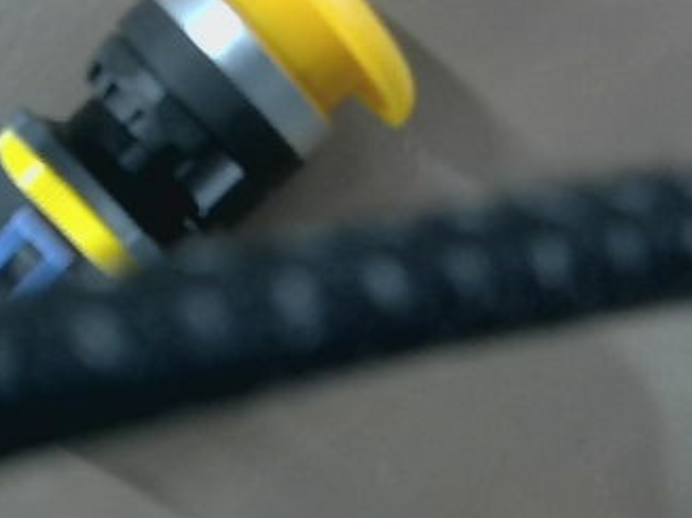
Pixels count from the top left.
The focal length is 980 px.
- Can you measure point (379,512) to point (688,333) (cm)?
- Around 5.6 centimeters, point to point.
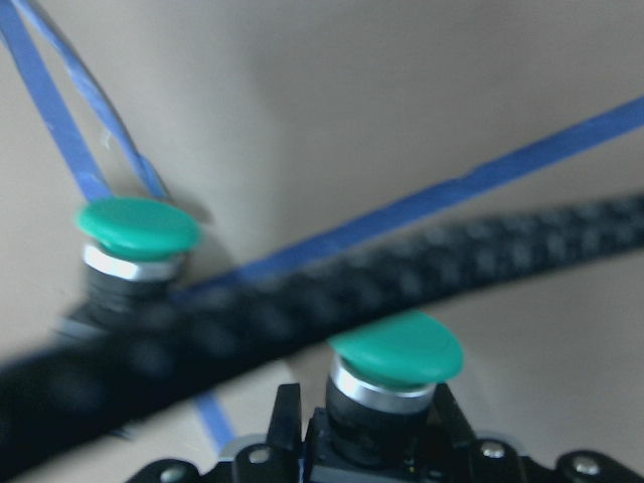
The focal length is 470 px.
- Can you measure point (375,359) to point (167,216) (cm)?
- Around 8.7 centimeters, point to point.
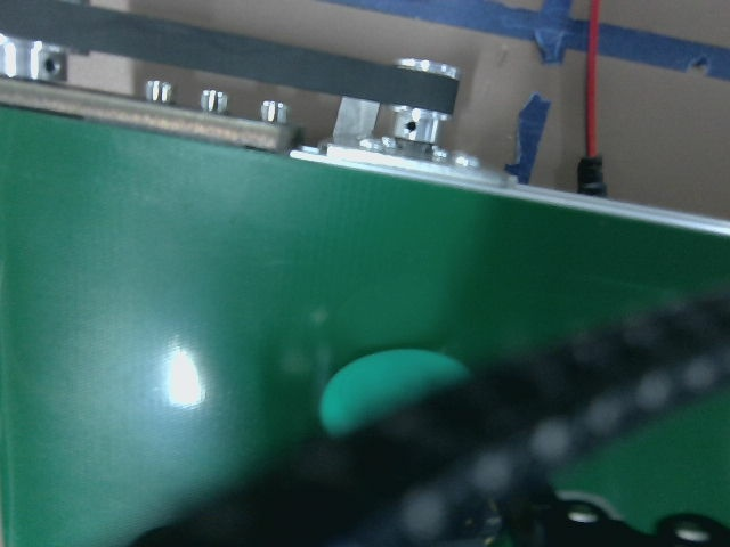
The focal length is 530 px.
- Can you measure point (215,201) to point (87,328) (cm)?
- Around 5.2 centimeters, point to point.
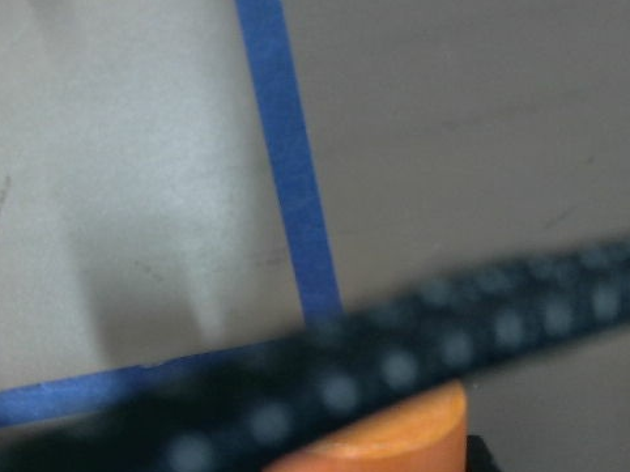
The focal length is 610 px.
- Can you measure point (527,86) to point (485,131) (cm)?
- Around 1.4 centimeters, point to point.
